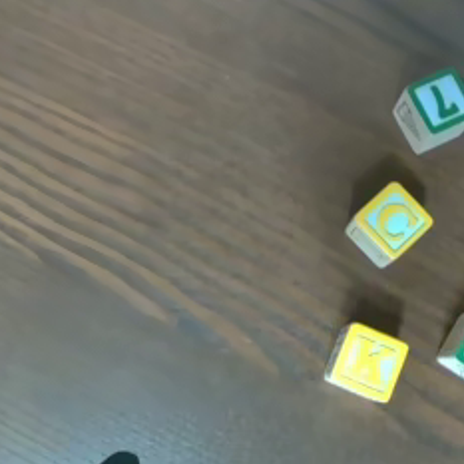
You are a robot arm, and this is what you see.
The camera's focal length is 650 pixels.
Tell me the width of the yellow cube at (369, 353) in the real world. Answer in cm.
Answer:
3.2
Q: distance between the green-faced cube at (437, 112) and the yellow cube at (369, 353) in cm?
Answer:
12.9
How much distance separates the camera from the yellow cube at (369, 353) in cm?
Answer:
30.9
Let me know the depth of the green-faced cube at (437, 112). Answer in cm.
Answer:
33.4
